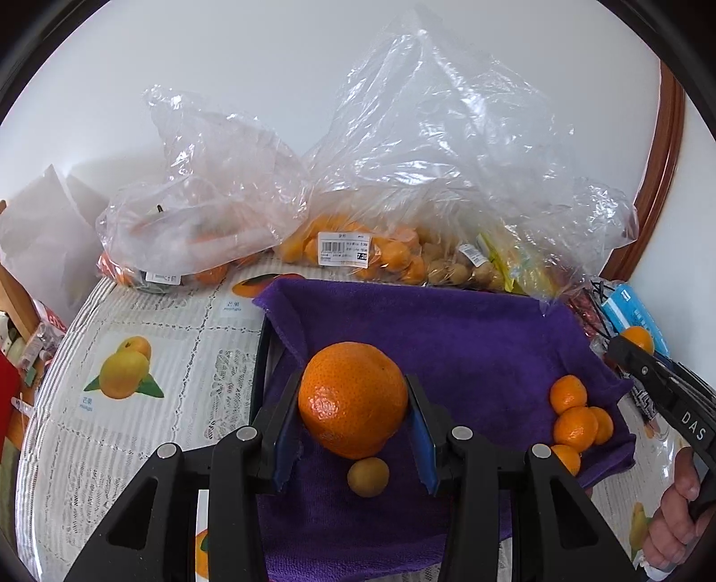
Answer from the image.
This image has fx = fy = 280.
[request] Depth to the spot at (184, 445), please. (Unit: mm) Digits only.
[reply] 144
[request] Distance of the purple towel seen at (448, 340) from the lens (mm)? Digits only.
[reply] 247
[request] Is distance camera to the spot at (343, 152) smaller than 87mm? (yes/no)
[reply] No
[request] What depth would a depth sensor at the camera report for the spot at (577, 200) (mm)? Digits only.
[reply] 136
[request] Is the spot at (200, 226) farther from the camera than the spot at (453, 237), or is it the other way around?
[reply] spot at (453, 237)
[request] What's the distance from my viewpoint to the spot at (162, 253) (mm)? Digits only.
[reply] 197
